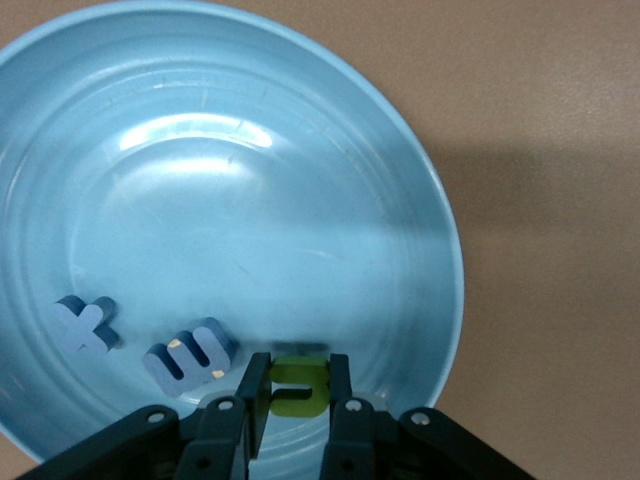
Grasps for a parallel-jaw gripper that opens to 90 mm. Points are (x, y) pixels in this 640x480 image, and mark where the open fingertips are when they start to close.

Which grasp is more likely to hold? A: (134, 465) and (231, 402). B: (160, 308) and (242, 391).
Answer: B

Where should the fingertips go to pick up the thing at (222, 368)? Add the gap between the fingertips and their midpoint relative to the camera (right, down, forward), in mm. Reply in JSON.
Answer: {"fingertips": [[162, 313], [219, 398]], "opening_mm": 46, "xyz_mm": [-57, 49, 167]}

